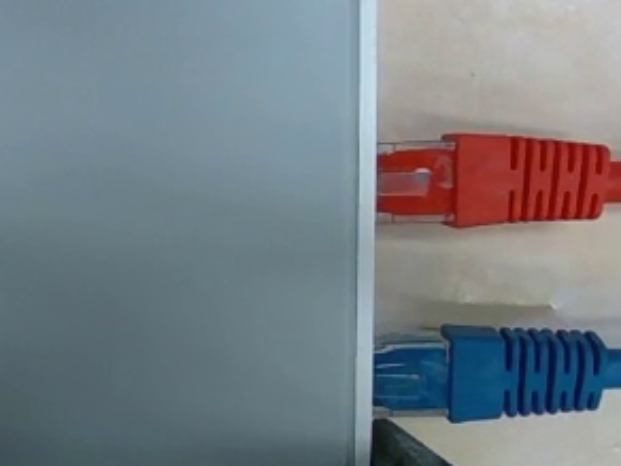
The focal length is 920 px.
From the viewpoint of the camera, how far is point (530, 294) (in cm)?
15.6

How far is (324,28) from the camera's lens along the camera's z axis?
124 mm

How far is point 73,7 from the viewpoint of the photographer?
120 millimetres

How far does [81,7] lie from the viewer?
0.12 metres

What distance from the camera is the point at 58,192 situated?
12.3cm

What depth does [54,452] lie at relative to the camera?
0.13m

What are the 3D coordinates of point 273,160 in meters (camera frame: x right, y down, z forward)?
(-0.005, -0.009, 0.125)

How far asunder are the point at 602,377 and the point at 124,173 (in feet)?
0.25

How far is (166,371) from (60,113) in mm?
38

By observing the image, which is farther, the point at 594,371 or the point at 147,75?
the point at 594,371

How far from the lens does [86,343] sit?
0.413 ft

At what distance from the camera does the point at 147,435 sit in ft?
0.42

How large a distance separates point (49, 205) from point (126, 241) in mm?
12

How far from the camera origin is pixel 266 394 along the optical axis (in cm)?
12.9

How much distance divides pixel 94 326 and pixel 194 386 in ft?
0.05

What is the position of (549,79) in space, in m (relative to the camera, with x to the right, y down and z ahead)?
(0.035, -0.023, 0.152)

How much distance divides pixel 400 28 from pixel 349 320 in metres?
0.05

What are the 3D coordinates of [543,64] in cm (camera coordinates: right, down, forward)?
(3.4, -2.5, 15.2)
